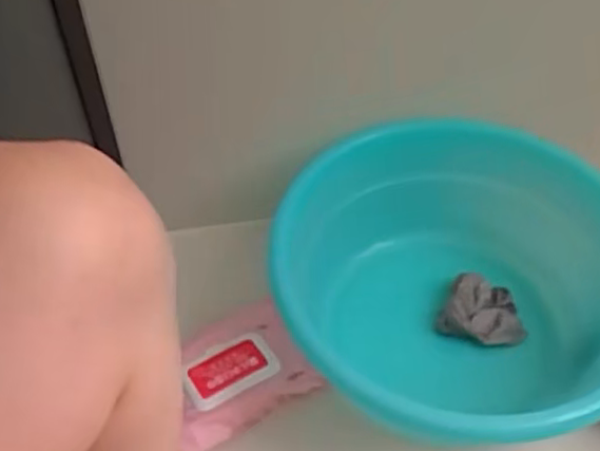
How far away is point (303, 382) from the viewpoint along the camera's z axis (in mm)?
748

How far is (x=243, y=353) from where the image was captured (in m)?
0.745

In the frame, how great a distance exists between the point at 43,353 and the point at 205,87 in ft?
1.924

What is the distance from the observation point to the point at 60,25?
0.521 meters

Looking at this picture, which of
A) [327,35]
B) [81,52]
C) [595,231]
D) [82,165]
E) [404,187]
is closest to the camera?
[82,165]

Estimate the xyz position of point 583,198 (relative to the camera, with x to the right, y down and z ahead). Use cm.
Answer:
(29.7, -2.9, 75.2)

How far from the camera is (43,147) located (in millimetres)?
327

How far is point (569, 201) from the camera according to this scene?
0.765m

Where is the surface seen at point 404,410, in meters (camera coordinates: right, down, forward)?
(0.084, 0.149, 0.582)

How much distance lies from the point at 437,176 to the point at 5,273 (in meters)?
0.607

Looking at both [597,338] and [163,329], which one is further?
[597,338]

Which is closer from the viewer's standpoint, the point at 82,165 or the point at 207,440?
the point at 82,165

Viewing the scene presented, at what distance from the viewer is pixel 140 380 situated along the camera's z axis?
347mm

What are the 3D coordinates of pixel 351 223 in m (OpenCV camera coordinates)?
(0.060, -0.002, 0.836)

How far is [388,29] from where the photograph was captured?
2.394 feet

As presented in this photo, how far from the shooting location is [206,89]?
84.8 centimetres

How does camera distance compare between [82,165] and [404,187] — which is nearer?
[82,165]

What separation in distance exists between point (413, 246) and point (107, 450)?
55.6 cm

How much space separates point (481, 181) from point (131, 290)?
0.570 metres

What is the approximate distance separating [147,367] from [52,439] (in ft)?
0.170

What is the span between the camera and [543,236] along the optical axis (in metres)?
0.791

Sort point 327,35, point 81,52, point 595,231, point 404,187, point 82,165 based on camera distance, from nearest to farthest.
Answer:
point 82,165 → point 81,52 → point 327,35 → point 595,231 → point 404,187

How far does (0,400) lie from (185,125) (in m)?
0.674
